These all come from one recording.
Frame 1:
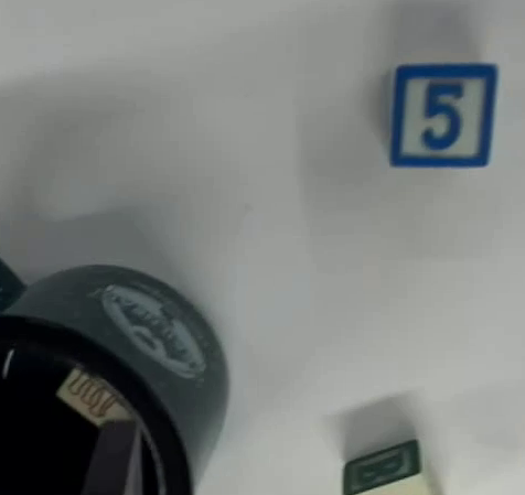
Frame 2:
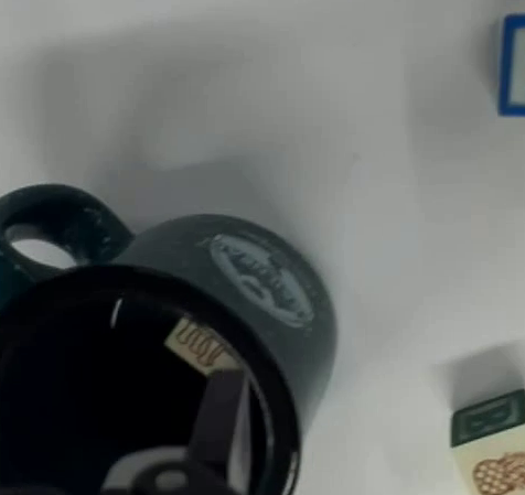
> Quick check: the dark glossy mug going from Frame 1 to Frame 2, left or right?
right
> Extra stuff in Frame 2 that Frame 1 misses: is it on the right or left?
left
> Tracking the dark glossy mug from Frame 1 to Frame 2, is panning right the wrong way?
no
